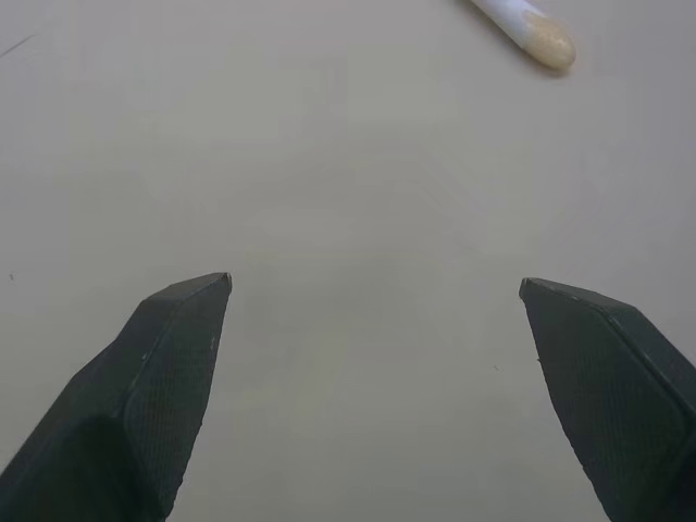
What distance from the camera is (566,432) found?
0.080m

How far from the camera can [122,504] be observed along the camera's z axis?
6.1cm

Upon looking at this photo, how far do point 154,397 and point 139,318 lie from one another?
0.047 ft

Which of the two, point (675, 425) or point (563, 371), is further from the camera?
point (563, 371)

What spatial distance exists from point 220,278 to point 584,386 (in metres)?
0.076

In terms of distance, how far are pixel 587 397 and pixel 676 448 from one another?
0.017 meters

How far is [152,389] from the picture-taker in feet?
0.205

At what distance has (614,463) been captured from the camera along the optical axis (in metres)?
0.067

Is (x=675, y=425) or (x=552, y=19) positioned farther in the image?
(x=552, y=19)

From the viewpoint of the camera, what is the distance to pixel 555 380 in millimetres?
87

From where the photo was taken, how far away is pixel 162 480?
65 millimetres

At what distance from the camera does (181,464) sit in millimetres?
71

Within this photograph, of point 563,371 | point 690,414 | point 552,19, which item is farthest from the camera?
point 552,19

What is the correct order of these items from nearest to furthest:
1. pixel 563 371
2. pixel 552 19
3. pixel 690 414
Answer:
1. pixel 690 414
2. pixel 563 371
3. pixel 552 19

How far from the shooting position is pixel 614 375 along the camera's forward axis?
0.068 meters

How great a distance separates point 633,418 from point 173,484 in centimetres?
7.2

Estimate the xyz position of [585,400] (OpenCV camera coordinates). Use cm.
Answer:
(4.2, 2.5, 7.5)

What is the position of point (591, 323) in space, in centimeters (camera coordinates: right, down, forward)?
(4.2, 1.1, 7.3)

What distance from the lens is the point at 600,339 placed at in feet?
0.233

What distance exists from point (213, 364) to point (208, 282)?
0.057ft

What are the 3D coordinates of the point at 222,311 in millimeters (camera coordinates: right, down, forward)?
(-28, 11, 96)
